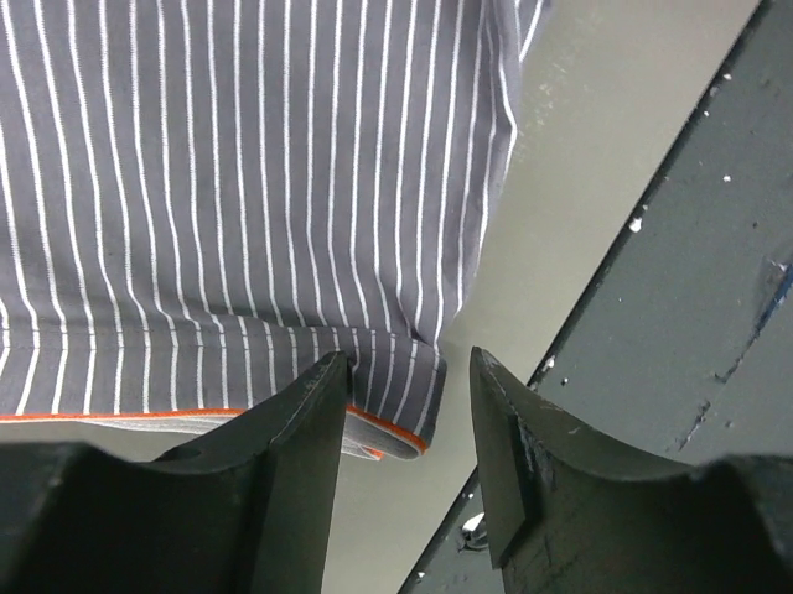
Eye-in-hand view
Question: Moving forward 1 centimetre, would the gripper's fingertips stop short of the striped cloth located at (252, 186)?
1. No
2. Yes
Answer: 2

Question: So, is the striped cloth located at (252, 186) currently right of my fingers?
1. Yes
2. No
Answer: 2

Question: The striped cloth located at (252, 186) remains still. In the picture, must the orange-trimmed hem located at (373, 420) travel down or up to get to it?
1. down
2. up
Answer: 2

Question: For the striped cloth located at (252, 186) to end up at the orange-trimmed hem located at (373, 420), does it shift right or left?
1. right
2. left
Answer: 1

